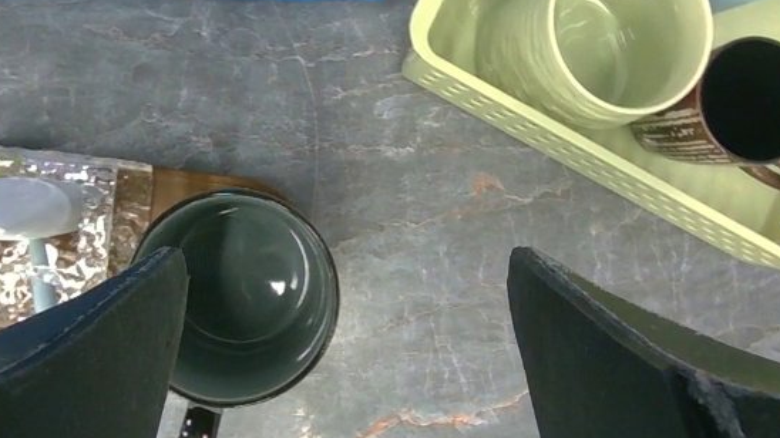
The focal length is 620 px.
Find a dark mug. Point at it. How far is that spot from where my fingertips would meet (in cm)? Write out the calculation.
Where the fingertips would meet: at (346, 259), depth ≈ 15.0 cm
Dark mug: at (743, 117), depth ≈ 35.1 cm
Forward = object depth - fingertip depth = 35.1 - 15.0 = 20.1 cm
Right of the fingertips ≈ 22.6 cm
Down from the fingertips ≈ -5.8 cm
Distance = √(forward² + right² + down²) = √(20.1² + 22.6² + (-5.8)²) = 30.8 cm
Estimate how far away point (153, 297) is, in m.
0.123
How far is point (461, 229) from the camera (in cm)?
38.6
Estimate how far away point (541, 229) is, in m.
0.393
